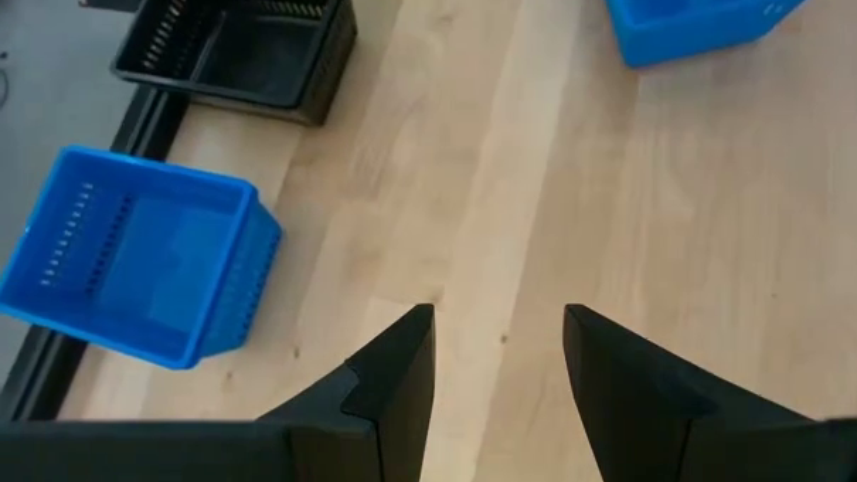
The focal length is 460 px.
fingertip-to-black basket near (244, 46) displacement (inches):
left by 7.3, up by 3.3 and forward by 12.1
left or right from the fingertips to the blue basket near (139, 265):
left
the blue basket near (139, 265) forward distance from tips along the tool axis (inches):
8.5
